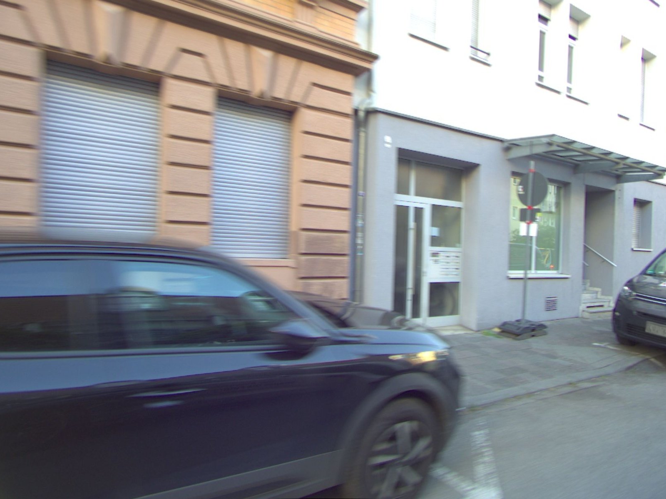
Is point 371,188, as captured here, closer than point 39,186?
No

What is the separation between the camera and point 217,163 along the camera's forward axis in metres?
5.44

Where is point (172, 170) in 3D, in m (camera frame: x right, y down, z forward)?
(-1.91, -0.91, 4.86)

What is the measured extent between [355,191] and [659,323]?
4831 millimetres

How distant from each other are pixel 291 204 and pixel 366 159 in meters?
1.45

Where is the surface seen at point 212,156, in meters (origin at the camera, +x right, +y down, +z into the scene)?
(-1.60, -1.19, 5.42)

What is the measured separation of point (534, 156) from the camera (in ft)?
28.0

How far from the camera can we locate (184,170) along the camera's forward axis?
4986mm

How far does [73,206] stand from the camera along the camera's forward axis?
15.2 feet

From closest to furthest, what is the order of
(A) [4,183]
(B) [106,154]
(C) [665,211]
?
(A) [4,183], (B) [106,154], (C) [665,211]

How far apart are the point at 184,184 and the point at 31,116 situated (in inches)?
63.4

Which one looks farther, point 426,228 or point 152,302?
point 426,228

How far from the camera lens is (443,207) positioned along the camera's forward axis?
849cm

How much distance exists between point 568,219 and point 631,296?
3.27 metres

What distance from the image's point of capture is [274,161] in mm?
5917

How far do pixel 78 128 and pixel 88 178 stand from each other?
546mm

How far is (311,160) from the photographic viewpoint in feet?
19.3

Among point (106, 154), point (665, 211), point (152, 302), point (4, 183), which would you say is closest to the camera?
point (152, 302)

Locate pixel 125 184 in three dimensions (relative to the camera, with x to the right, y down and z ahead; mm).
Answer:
(-2511, -751, 4923)

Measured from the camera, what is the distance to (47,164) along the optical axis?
4.50m

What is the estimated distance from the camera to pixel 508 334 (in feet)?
23.9

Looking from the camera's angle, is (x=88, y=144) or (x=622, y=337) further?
(x=622, y=337)

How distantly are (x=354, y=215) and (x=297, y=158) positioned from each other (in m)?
1.31
